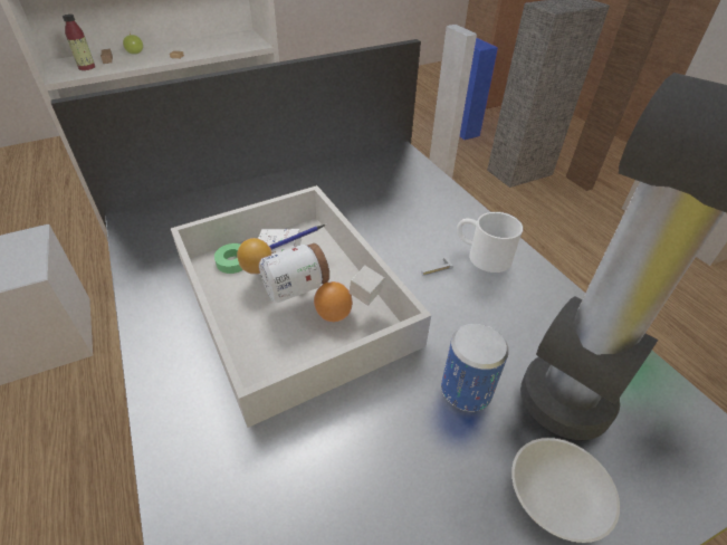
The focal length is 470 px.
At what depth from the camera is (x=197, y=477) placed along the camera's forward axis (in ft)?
1.951

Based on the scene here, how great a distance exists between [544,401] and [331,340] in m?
0.322

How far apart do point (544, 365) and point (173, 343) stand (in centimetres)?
57.2

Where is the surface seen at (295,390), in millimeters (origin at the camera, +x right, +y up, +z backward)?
(-95, -163, -648)

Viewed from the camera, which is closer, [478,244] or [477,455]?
[477,455]

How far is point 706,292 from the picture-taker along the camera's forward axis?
2.146 m

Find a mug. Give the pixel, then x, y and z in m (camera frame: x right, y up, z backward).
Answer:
(490,247), at (0.226, 0.045, -0.850)

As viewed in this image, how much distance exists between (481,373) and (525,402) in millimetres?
118

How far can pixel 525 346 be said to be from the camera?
763mm

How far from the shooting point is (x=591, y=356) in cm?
57.0

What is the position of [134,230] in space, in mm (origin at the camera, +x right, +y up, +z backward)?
(-483, 88, -957)

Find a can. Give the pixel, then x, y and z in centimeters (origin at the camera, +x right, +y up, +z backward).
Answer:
(474, 366), at (13.9, -11.9, -60.4)

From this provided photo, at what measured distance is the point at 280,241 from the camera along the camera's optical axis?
840 millimetres

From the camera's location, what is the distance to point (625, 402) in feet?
2.280

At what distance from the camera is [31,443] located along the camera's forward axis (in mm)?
1538

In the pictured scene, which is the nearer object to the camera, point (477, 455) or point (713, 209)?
point (713, 209)

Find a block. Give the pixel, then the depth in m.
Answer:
(366,285), 0.728 m

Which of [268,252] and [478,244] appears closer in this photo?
[268,252]

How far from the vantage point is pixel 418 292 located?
84.5cm

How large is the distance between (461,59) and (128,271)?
6.106 ft
